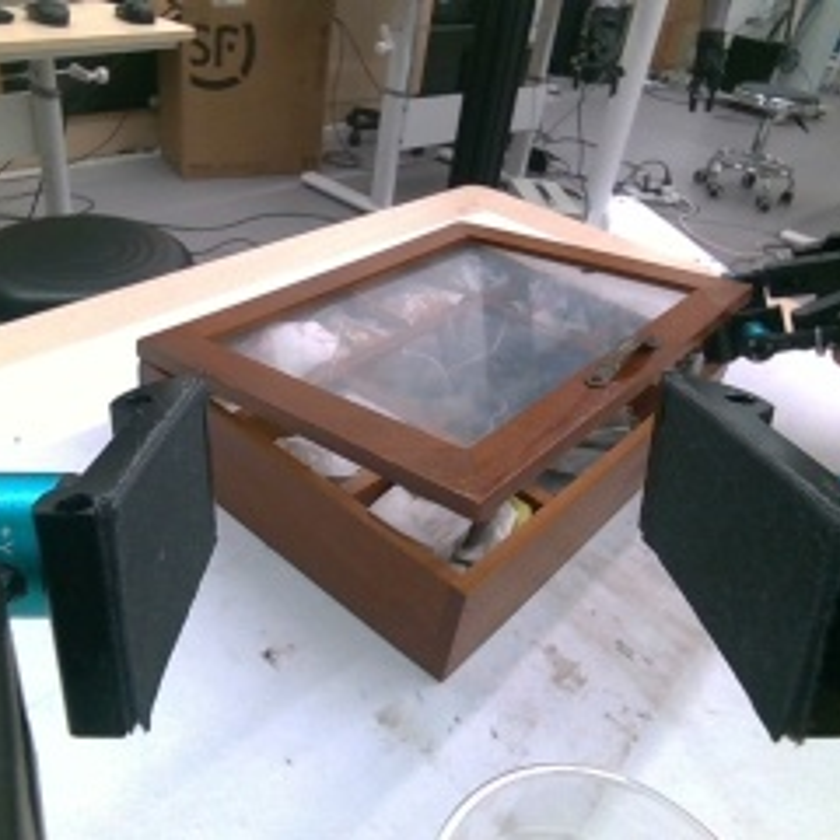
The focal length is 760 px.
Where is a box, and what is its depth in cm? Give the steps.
Position in the image: (243, 78)
Opposite edges: (159, 89), (323, 89)
Apparent size = 323 - 159 = 164 px
Physical size: about 55.4 cm
Distance from the camera = focal length * physical size / apparent size = 760 * 55.4 / 164 = 256.7 cm
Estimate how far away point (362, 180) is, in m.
2.764
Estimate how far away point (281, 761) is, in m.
0.255
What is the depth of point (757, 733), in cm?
28.5
